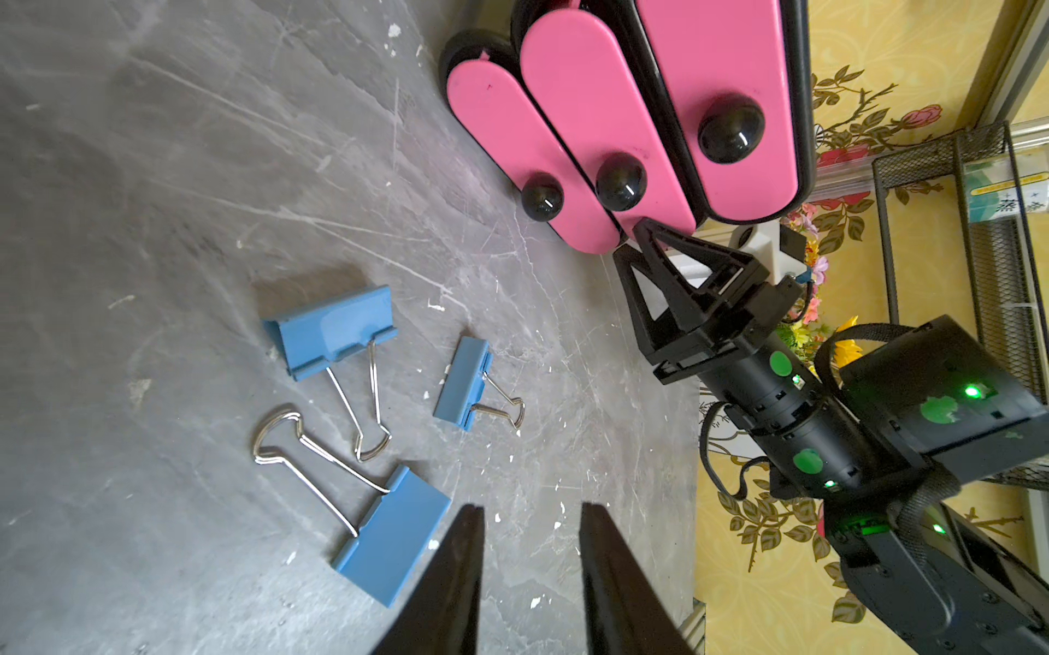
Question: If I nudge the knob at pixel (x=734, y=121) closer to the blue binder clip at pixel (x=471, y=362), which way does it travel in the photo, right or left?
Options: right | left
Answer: left

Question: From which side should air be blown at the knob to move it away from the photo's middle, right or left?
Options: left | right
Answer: left

